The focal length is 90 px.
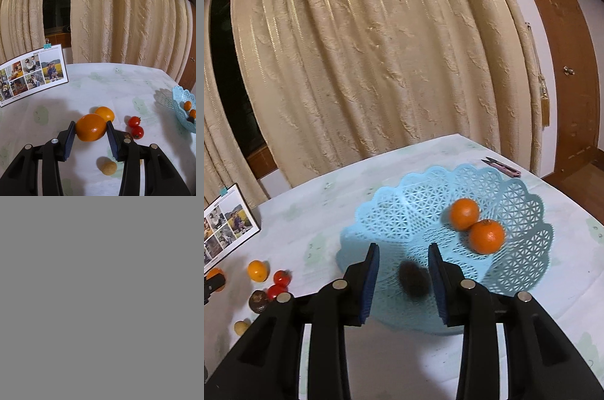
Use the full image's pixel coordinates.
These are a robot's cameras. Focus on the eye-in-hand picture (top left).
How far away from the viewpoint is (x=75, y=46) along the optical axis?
1.696 ft

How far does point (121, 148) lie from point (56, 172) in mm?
57

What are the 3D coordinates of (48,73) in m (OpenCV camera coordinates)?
(-0.163, -0.084, 0.271)

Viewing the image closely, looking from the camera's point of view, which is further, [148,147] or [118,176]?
[118,176]

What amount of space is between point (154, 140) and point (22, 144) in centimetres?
30.5

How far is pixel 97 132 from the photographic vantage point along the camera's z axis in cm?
10.5

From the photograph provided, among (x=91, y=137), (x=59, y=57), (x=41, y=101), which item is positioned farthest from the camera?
(x=59, y=57)

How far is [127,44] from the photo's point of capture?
0.51 meters

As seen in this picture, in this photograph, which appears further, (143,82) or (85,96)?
(143,82)

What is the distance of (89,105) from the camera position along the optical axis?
243mm

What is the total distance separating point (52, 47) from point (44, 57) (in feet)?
0.13

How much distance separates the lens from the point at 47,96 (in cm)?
26.1

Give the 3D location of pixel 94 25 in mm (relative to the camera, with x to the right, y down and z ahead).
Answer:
(-11, -438, 439)

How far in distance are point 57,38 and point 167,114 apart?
730mm

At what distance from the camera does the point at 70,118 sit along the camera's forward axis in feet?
0.68

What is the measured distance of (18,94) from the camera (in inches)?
9.12

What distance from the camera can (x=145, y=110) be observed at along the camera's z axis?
0.24 m
